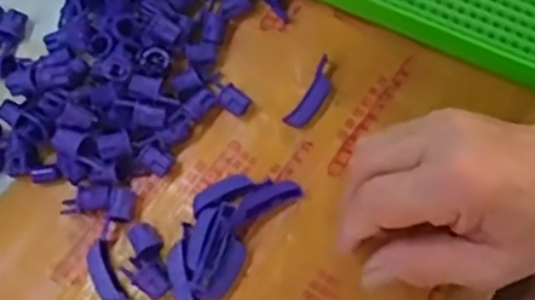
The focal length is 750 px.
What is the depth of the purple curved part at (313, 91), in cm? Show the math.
Edge pixels: (328, 58), (286, 125)
Physical size ≈ 4.4 cm
Size in the image = √((328 - 286)² + (125 - 58)²) = 79 px
Depth = focal length × physical size / size in the image = 750 × 4.4 / 79 = 41.8 cm
